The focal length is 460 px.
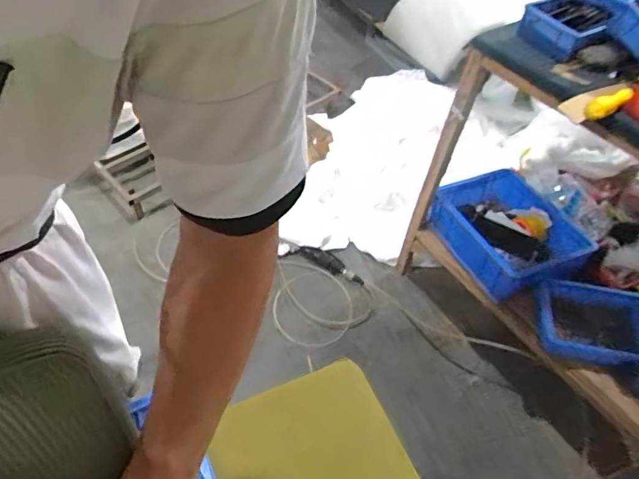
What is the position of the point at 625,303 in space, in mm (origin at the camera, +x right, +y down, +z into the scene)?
(738, 156, 1185)

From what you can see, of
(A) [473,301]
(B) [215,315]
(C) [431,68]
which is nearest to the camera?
(B) [215,315]

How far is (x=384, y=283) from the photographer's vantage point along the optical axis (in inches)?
62.94

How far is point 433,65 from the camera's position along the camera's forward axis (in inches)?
88.35

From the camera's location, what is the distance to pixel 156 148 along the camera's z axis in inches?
9.36

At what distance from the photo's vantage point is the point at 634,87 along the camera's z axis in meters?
0.822

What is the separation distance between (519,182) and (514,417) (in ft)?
2.200

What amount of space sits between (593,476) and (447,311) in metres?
0.541

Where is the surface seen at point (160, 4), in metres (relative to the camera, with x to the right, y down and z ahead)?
(-0.064, -0.095, 0.180)

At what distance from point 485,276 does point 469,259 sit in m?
0.062

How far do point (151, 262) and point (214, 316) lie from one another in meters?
1.363

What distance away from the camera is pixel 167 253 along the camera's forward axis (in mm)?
1575

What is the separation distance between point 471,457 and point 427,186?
72.1 cm

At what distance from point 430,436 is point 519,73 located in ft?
3.120

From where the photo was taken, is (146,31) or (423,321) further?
(423,321)

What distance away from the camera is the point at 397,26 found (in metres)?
2.543

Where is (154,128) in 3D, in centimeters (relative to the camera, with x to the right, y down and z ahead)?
(-8.5, -5.7, 23.1)

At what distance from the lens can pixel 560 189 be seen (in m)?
1.423

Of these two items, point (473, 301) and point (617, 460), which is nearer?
point (617, 460)

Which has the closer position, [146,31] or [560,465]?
[146,31]

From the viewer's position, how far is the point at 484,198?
148.2 centimetres

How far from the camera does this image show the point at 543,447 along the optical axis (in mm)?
1244

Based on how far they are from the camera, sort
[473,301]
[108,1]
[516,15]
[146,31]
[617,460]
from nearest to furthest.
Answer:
[108,1], [146,31], [617,460], [473,301], [516,15]
